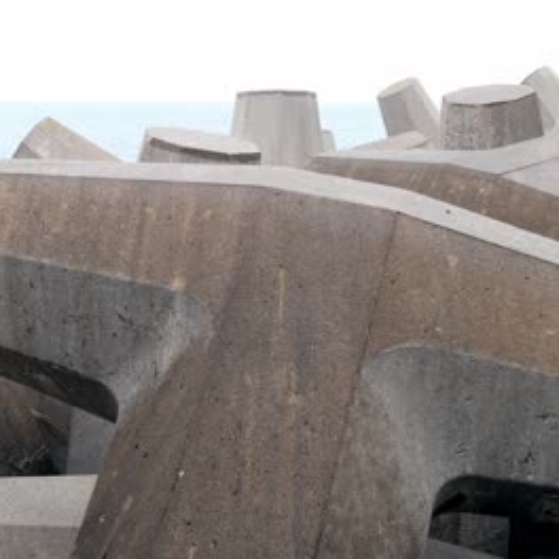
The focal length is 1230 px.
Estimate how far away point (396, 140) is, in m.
6.262
